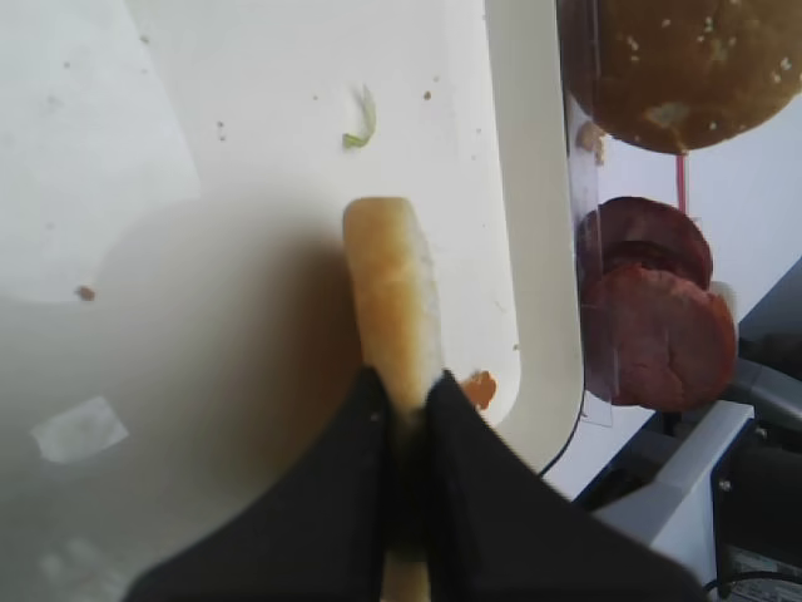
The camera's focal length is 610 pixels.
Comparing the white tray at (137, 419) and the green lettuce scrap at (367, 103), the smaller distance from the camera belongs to the white tray.
